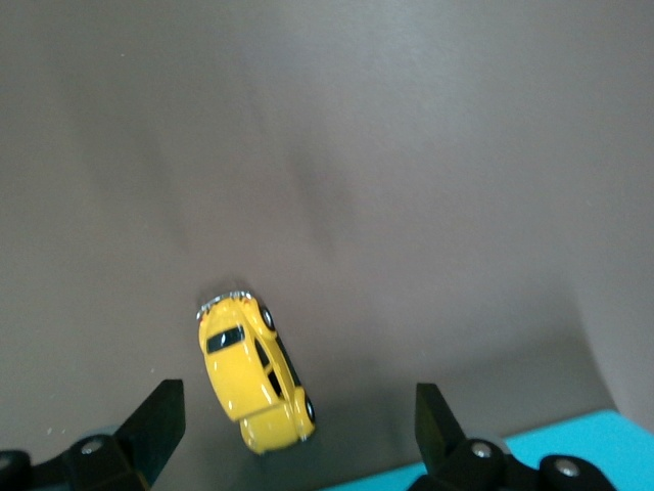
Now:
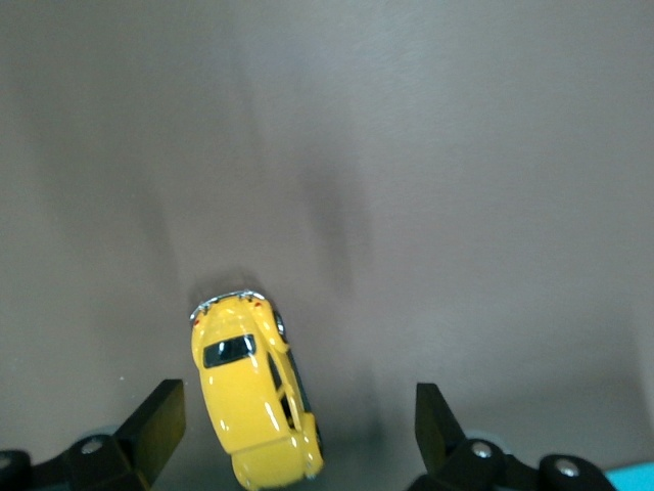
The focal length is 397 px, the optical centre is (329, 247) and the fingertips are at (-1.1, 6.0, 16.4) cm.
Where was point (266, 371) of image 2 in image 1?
[254, 353]
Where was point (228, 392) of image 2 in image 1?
[228, 373]
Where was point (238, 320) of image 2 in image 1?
[232, 316]
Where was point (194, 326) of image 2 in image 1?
[200, 324]
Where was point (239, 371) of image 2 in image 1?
[235, 355]
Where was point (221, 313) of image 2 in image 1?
[218, 311]
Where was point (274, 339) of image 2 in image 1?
[261, 328]
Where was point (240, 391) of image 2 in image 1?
[237, 371]
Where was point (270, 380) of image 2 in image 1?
[258, 359]
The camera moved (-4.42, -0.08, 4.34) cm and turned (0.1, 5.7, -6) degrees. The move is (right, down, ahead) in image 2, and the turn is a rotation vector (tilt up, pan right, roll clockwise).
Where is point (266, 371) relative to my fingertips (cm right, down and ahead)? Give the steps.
In image 1: (254, 353)
Lens distortion: small
Without the rotation = (254, 353) rotated by (-0.1, -5.7, 6) degrees = (201, 346)
Shift in x = 201 - 266 = -65 px
Pixels from centre = 201 - 329 = -128 px
Depth = (focal length * move right - pixels from centre * move ahead) / shift = (397 * (-4.42) - (-128) * 4.34) / (-65) = (-1754.74 - (-555.52)) / (-65) = -1199.22 / (-65) = 18.4 cm
Right of the camera = (x - centre x) * depth / focal length = (266 - 329) * 18.4 / 397 = -2.9 cm
Down from the camera = (y - centre y) * depth / focal length = (371 - 247) * 18.4 / 397 = 5.7 cm
From the fingertips = (right, down, depth) - fingertips = (-2.9, 5.7, 18.4) - (-1.1, 6.0, 16.4) = (-1.8, -0.3, 2.0) cm
Between the fingers? no
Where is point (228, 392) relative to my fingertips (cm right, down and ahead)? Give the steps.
In image 1: (228, 373)
Lens distortion: small
Without the rotation = (228, 373) rotated by (-0.1, -5.7, 6) degrees = (171, 364)
Shift in x = 171 - 228 = -57 px
Pixels from centre = 171 - 329 = -158 px
Depth = (focal length * move right - pixels from centre * move ahead) / shift = (397 * (-4.42) - (-158) * 4.34) / (-57) = (-1754.74 - (-685.72)) / (-57) = -1069.02 / (-57) = 18.8 cm
Right of the camera = (x - centre x) * depth / focal length = (228 - 329) * 18.8 / 397 = -4.8 cm
Down from the camera = (y - centre y) * depth / focal length = (392 - 247) * 18.8 / 397 = 6.9 cm
From the fingertips = (right, down, depth) - fingertips = (-4.8, 6.9, 18.8) - (-1.1, 6.0, 16.4) = (-3.7, 0.9, 2.4) cm
Between the fingers? no
